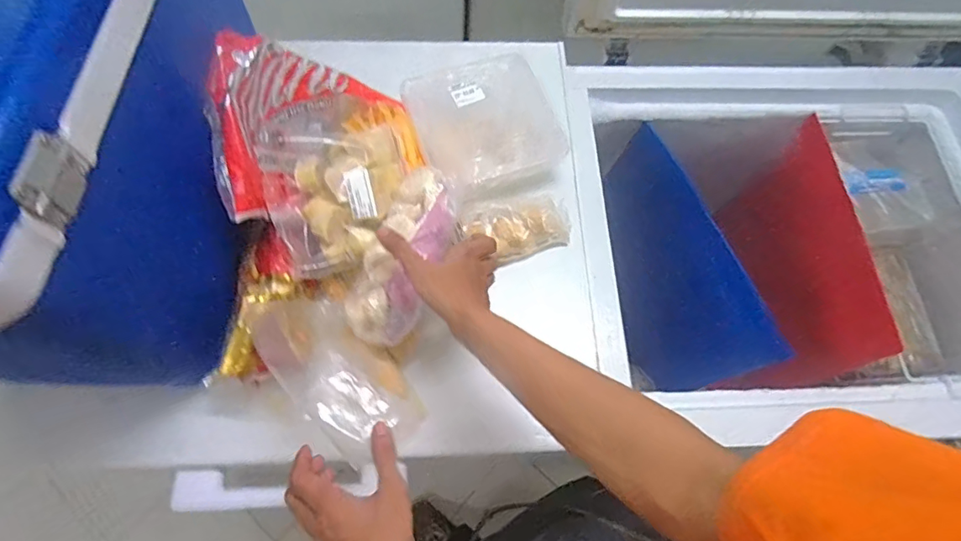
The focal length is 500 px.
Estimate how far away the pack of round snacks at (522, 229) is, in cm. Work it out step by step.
Endpoints: (464, 235), (568, 217)
True size ≈ 14.8 cm
Size in the image = √((568 - 464)² + (235 - 217)²) = 106 px
Depth = focal length · true size / size in the image = 500 · 14.8 / 106 = 69.8 cm
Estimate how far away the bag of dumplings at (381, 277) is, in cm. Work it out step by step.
Endpoints: (441, 176), (364, 341)
True size ≈ 21.7 cm
Size in the image = √((441 - 364)² + (341 - 176)²) = 182 px
Depth = focal length · true size / size in the image = 500 · 21.7 / 182 = 59.6 cm
